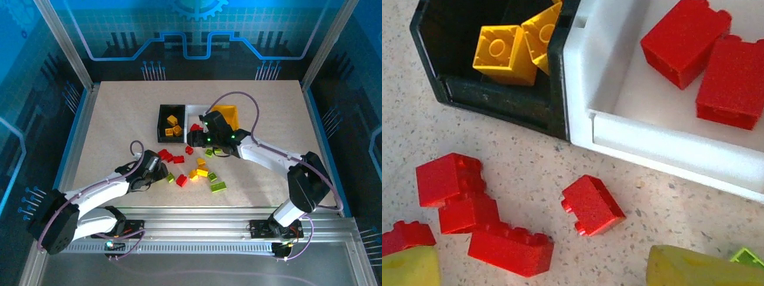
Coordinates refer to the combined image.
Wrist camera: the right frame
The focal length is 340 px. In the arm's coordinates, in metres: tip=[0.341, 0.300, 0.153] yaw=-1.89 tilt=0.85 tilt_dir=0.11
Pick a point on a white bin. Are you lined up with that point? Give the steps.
White bin: pixel (676, 147)
Spot straight below the gripper: (636, 248)
Offset right in the picture ≈ 0.032 m
Offset up in the picture ≈ 0.052 m
Picture right, in the arm's axes = (cos(yaw), sin(yaw)) = (cos(-1.89), sin(-1.89)) = (-0.314, -0.949)
Picture up, in the arm's axes = (-sin(yaw), cos(yaw)) = (0.949, -0.314)
Move = offset right × picture right + offset up × picture up = 0.032 × (-0.314, -0.949) + 0.052 × (0.949, -0.314) = (0.039, -0.047) m
Goal = tip + move = (0.341, 0.300) + (0.039, -0.047) = (0.380, 0.253) m
Length of the move = √(0.039² + (-0.047)²) = 0.061 m
Lined up (within 0.02 m)? 0.061 ≥ 0.02, so no
